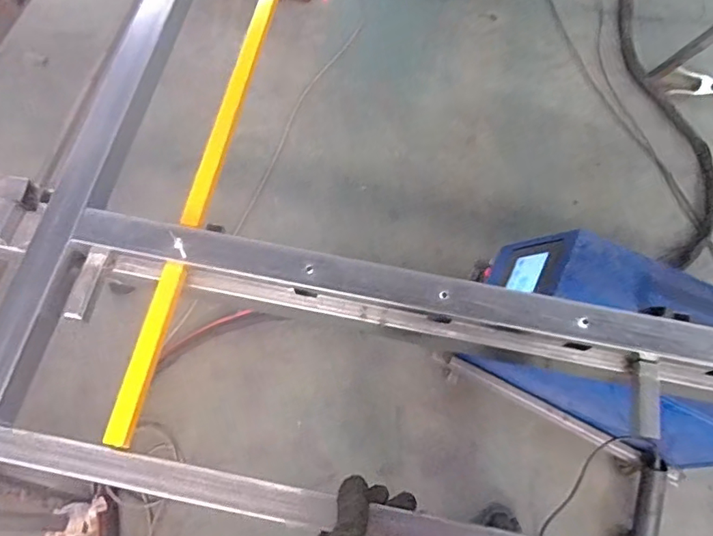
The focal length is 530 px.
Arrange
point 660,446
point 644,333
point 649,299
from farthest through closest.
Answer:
point 660,446 → point 649,299 → point 644,333

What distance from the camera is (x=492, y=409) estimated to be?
1.294 m

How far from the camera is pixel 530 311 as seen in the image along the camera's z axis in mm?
515

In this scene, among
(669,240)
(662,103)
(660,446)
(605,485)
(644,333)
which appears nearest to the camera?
(644,333)

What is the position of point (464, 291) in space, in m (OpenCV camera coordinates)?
(0.107, 0.023, 0.527)

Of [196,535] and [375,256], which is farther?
[375,256]

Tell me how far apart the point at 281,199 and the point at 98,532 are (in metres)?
0.910

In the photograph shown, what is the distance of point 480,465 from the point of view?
1276mm

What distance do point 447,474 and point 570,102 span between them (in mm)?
1189

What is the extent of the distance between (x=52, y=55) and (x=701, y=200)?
201.5 cm

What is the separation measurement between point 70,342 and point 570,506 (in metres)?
1.232

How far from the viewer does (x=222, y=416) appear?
1283 millimetres

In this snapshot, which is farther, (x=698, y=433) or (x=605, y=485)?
(x=605, y=485)

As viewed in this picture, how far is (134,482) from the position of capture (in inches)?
19.21

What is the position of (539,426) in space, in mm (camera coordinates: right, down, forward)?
(431, 373, 1261)

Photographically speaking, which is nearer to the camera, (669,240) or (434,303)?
(434,303)

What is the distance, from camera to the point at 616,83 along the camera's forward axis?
1.648 m

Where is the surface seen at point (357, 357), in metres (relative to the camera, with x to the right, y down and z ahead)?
(0.002, 0.227, 1.356)

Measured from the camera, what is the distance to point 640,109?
1.616 meters

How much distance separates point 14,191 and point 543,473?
1.196m

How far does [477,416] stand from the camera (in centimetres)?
129.7

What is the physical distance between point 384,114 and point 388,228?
15.95 inches

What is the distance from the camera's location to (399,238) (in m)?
1.402
